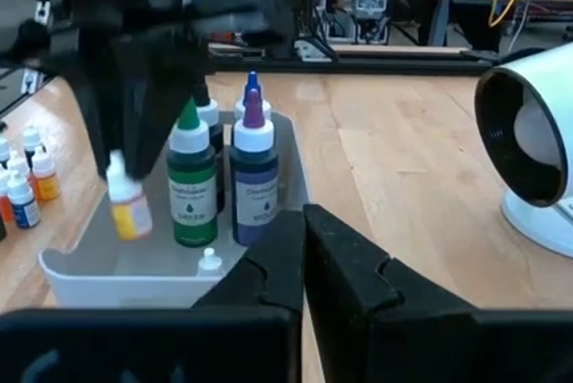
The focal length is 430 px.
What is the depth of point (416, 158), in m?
0.463
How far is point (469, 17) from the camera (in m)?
2.419
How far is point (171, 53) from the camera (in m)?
0.221
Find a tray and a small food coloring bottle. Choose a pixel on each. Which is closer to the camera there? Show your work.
Tray: pixel (115, 281), depth ≈ 19.3 cm
Small food coloring bottle: pixel (130, 208), depth ≈ 23.3 cm
Compare the depths: 19.3 < 23.3
Closer: tray
